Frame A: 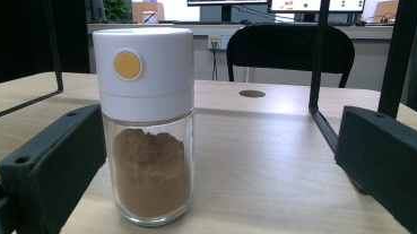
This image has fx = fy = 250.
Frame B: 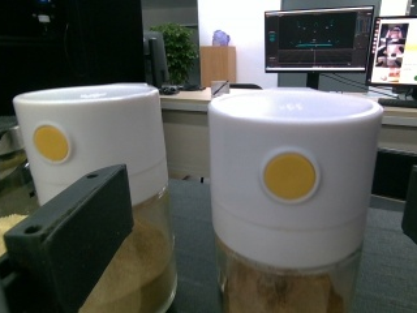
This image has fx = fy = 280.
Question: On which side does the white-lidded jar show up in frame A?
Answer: Left.

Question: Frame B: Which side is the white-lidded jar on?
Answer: Right.

